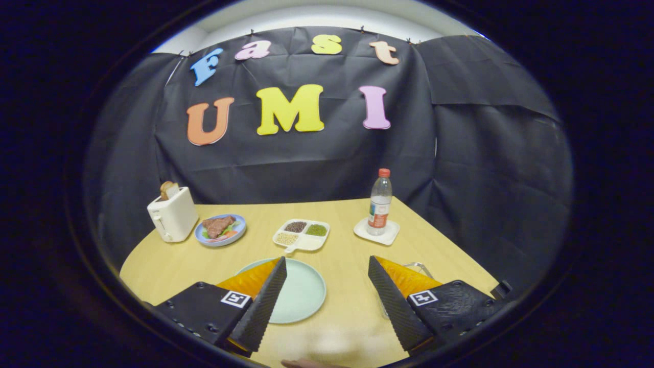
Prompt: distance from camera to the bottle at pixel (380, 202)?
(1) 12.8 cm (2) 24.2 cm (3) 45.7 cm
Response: 3

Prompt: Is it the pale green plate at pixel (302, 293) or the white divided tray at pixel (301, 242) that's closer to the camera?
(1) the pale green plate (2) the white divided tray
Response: 1

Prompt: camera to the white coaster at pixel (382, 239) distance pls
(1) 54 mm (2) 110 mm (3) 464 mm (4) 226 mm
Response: 3

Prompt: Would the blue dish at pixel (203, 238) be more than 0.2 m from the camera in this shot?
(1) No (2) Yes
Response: 2

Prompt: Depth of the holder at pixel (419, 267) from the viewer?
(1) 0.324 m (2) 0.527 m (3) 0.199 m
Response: 1

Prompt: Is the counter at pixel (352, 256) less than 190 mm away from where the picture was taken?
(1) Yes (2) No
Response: 2

